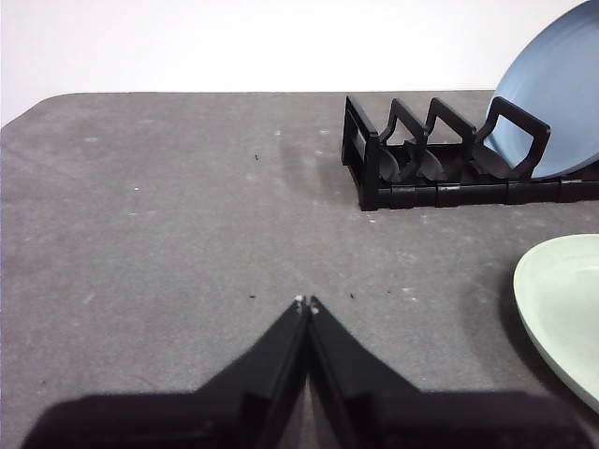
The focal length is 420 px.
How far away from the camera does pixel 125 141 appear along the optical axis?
545mm

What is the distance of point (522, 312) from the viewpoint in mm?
267

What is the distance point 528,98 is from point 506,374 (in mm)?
360

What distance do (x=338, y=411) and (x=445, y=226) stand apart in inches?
13.57

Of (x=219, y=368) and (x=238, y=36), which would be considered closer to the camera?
(x=219, y=368)

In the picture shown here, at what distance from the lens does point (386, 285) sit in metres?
0.324

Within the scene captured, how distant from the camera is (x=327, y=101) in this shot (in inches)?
28.21

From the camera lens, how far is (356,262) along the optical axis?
34.7 cm

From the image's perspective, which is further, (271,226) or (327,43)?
(327,43)

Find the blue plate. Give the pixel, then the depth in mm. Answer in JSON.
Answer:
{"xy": [552, 104], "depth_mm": 467}

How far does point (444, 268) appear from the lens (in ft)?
1.128

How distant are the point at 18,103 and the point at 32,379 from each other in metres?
0.651

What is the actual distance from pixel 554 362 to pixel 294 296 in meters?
0.165

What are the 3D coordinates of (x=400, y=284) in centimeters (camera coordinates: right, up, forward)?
(7.2, -4.6, 32.6)

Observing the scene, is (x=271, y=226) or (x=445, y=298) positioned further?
(x=271, y=226)

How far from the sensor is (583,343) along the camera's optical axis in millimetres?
276

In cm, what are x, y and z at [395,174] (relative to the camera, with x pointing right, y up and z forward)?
(9.0, 5.1, 42.9)

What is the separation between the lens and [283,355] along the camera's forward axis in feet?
0.300
